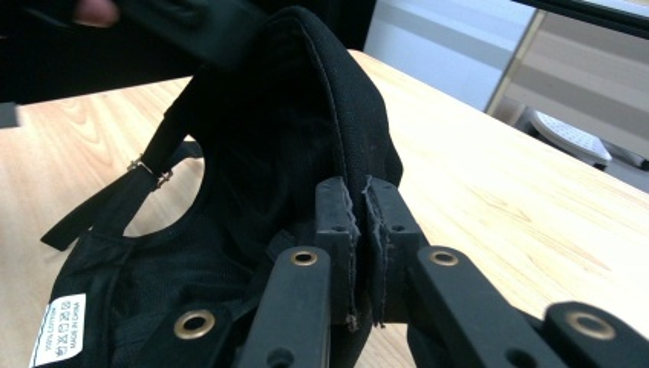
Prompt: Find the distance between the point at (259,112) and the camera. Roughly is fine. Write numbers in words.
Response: Eight inches.

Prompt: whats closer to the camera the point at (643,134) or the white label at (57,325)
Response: The white label at (57,325).

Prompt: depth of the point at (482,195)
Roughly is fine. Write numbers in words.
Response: Thirteen inches.

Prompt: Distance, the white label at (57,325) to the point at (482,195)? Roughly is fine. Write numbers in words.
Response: Fourteen inches.

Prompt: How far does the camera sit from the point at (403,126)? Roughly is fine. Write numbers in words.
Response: Seventeen inches.

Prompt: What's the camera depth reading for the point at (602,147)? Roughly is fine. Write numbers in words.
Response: Sixty-one inches.

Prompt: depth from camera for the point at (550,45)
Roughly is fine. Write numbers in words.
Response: Forty-six inches.

